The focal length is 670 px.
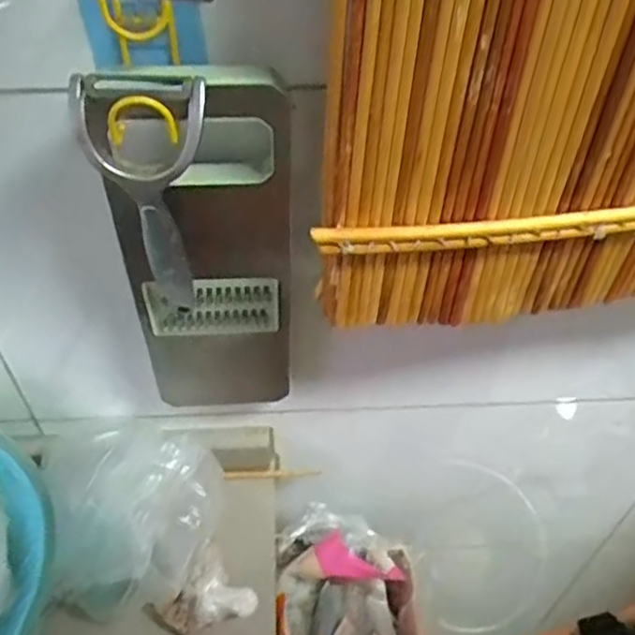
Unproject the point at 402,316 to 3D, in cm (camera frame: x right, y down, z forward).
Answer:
(4.9, -0.1, 38.6)

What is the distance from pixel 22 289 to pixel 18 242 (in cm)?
4.2

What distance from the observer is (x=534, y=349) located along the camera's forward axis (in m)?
0.523

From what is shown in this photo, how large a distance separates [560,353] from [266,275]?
26.0 cm

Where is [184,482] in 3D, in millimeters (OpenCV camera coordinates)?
(-103, 127, 515)

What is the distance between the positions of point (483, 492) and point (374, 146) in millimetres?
548

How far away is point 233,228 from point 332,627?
402mm

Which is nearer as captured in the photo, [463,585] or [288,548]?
[288,548]

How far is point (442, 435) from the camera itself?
65.9 centimetres

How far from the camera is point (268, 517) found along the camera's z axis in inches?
23.33

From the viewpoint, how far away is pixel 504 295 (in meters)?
0.383

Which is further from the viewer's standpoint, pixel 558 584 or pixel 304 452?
pixel 558 584

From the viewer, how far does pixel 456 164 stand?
31.5 cm

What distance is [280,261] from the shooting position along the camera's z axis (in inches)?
16.10

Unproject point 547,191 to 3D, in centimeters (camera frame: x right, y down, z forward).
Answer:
(11.2, -6.1, 32.6)

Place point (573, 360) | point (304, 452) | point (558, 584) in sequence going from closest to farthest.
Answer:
point (573, 360)
point (304, 452)
point (558, 584)

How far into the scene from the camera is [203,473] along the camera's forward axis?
538 mm

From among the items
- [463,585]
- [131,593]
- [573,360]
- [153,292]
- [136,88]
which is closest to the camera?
[136,88]

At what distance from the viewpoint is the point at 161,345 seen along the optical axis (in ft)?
1.503

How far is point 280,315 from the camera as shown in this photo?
17.63 inches

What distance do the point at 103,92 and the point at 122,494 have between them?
296mm

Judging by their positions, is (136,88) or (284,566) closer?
(136,88)

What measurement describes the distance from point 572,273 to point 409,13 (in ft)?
0.577
